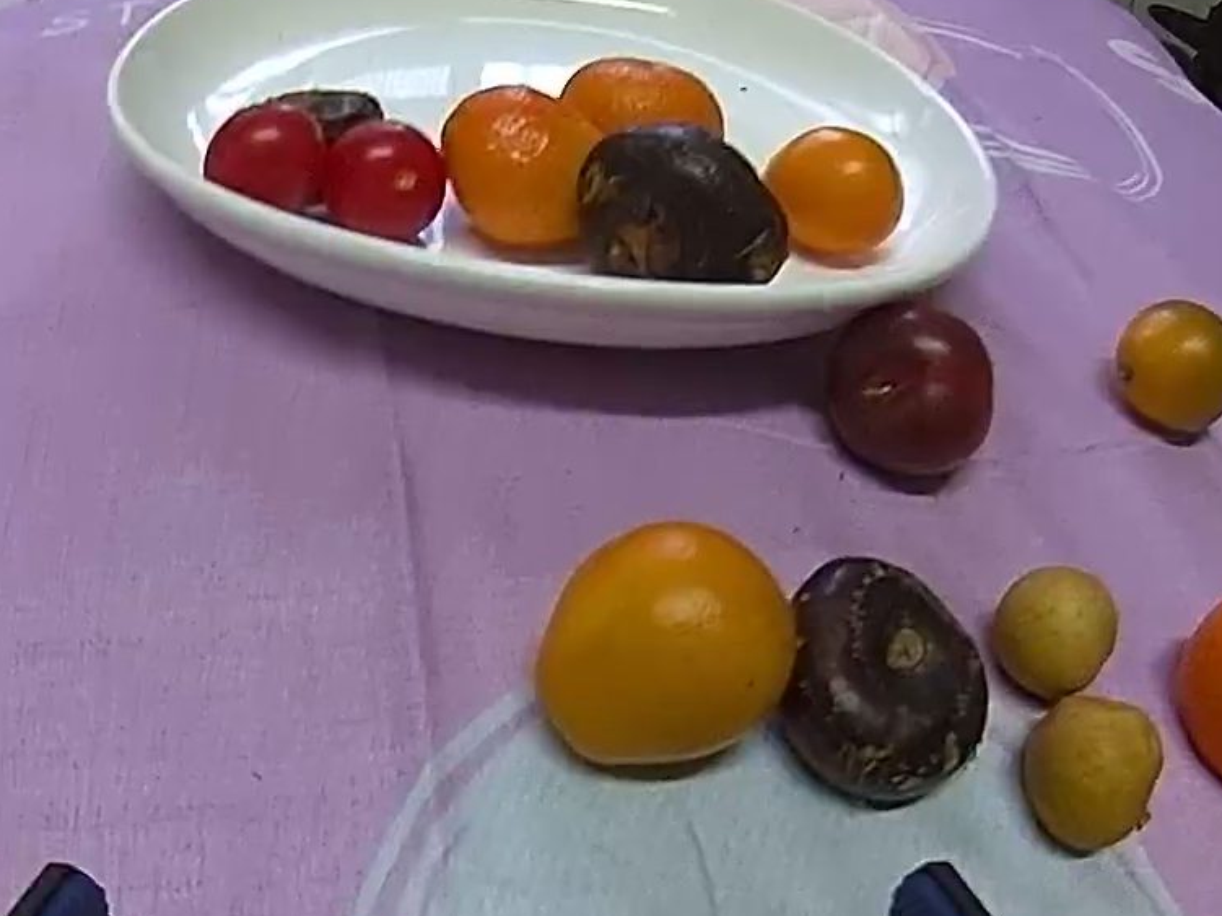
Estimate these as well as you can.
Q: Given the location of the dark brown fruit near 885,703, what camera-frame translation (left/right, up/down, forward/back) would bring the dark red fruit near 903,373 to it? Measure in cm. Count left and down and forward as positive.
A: 2.3, 6.5, -4.2
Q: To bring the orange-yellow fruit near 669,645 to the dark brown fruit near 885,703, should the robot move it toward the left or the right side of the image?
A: right
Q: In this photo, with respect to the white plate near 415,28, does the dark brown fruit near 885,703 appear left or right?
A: right
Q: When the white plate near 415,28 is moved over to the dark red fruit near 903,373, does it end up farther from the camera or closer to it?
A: closer
